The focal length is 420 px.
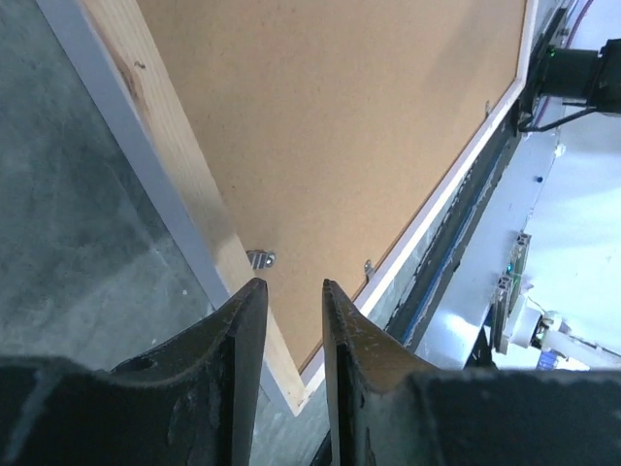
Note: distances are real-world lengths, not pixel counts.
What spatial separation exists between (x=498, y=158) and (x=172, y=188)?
1.671 ft

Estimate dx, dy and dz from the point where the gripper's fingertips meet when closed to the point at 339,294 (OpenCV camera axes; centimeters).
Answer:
(1.4, 0.0, -2.7)

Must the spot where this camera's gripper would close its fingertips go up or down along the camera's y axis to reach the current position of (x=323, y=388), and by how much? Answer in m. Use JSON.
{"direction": "down", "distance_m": 0.103}

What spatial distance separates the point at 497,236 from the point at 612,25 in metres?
0.432

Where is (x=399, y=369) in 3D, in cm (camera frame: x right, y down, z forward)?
(1.5, 2.4, 7.2)

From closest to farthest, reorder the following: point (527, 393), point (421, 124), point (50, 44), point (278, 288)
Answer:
point (527, 393) → point (50, 44) → point (278, 288) → point (421, 124)

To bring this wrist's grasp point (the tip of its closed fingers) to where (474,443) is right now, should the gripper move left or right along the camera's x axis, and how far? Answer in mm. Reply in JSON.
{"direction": "right", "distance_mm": 18}

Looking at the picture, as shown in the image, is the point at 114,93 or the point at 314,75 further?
the point at 314,75

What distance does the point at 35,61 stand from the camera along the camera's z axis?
10.9 centimetres

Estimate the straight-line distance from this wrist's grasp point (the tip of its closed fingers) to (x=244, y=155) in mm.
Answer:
56

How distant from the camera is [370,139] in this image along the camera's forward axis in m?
0.242

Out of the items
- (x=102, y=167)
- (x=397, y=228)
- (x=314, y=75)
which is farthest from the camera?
(x=397, y=228)

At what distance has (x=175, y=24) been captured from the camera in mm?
127

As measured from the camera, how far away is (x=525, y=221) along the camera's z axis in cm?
96.7

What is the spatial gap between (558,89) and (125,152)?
0.587 m

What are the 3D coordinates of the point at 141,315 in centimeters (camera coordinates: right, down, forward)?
(-6.6, 3.2, 16.2)

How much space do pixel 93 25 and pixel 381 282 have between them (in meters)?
0.240

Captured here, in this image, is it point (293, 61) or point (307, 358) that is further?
point (307, 358)

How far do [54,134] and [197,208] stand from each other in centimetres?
4.6

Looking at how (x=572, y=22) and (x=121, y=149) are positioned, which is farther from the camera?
(x=572, y=22)

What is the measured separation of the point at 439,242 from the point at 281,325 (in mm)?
276

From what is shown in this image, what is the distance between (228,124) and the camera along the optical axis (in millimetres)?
155

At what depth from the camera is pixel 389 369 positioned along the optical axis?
0.236ft

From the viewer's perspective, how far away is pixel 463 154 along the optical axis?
0.388 metres

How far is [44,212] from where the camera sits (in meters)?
0.122

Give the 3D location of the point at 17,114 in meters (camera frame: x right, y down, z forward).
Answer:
(-0.077, -0.031, 0.110)

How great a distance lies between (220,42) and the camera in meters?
0.142
